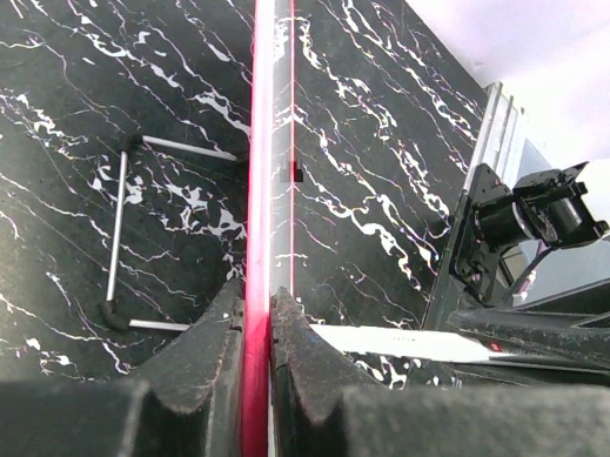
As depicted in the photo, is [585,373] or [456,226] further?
[456,226]

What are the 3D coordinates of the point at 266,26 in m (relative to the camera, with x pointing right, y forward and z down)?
(-0.012, 0.153, -0.061)

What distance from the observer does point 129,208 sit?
38.3cm

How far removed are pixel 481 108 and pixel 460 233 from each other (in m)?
0.25

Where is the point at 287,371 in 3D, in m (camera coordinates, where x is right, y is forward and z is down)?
(-0.003, 0.081, 0.023)

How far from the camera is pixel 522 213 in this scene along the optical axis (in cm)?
62.1

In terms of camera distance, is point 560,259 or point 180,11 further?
point 560,259

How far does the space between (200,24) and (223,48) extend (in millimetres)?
32

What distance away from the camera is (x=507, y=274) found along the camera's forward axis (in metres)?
0.68

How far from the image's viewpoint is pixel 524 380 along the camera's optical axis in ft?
0.59

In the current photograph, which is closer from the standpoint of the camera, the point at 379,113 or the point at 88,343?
the point at 88,343

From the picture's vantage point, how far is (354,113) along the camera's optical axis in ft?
1.93

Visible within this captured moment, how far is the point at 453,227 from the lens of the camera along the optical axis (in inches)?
25.16

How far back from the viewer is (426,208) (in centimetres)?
61.9

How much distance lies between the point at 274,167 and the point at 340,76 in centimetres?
48.5

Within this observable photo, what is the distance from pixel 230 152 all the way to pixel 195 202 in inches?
2.62

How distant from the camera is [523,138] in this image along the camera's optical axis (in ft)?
2.74

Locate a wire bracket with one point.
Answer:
(116,240)
